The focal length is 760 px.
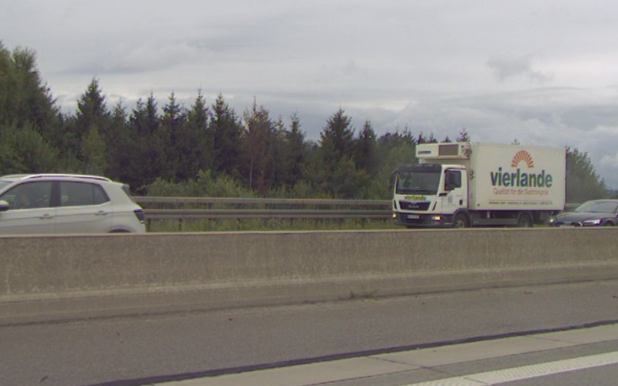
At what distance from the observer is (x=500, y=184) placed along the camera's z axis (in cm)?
3087

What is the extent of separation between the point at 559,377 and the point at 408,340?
5.66 feet

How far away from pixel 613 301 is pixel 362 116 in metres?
70.8

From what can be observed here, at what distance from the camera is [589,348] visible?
819 cm

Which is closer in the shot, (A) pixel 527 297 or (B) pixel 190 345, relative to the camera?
(B) pixel 190 345

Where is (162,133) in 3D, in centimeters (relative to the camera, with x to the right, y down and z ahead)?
(-1214, -479, 6163)

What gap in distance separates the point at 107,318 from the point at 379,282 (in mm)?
4431

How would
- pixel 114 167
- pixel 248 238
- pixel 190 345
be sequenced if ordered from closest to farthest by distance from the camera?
1. pixel 190 345
2. pixel 248 238
3. pixel 114 167

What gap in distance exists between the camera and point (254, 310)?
8789 millimetres

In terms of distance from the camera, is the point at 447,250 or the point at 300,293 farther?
the point at 447,250

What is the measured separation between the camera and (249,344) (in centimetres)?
729

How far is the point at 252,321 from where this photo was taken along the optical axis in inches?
323

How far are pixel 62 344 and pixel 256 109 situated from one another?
2501 inches

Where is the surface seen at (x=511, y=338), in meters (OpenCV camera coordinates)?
(2.05, 1.47, 8.44)

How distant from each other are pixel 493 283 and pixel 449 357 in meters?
5.38

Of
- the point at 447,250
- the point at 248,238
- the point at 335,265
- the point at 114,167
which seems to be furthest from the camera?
the point at 114,167

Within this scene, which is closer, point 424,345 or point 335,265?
point 424,345

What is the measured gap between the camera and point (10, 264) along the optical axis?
7505mm

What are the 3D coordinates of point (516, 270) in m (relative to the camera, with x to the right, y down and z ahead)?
(3.28, 1.22, 13.21)

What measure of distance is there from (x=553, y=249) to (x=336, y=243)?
5052mm

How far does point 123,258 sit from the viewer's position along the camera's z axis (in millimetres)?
8408

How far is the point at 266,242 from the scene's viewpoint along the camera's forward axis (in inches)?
388

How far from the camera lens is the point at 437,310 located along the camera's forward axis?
9.76 m
